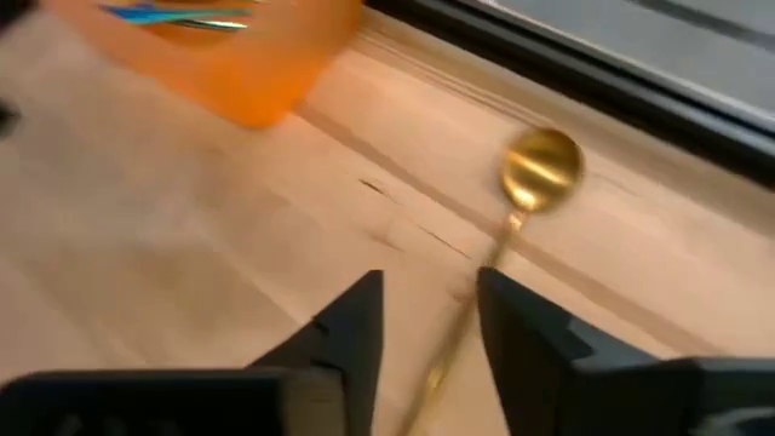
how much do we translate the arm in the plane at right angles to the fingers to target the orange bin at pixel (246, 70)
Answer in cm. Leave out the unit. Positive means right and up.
(-8.6, +5.6)
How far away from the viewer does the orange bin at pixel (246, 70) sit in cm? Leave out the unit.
19.7
